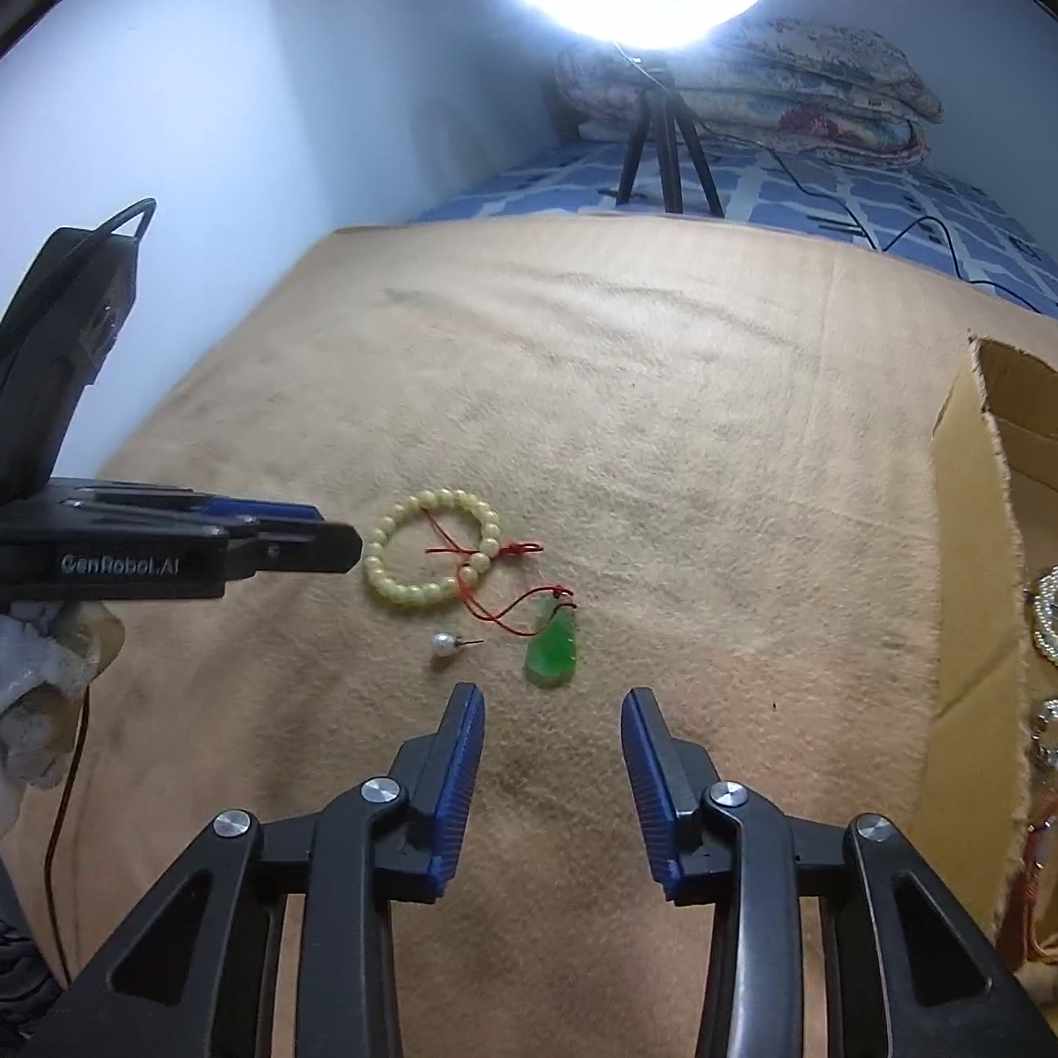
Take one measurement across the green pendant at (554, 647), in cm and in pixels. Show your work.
Physical size ≈ 2.9 cm
Opposite edges: (544, 684), (566, 606)
Apparent size = √((566 - 544)² + (684 - 606)²) = 81 px
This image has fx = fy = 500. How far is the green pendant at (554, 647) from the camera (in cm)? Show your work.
Distance from the camera = focal length × physical size / apparent size = 500 × 2.9 / 81 = 17.9 cm
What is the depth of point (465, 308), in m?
0.326
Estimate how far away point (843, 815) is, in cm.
12.0
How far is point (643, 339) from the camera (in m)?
0.265
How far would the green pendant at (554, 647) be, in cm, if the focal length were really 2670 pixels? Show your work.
Distance from the camera = focal length × physical size / apparent size = 2670 × 2.9 / 81 = 95.6 cm
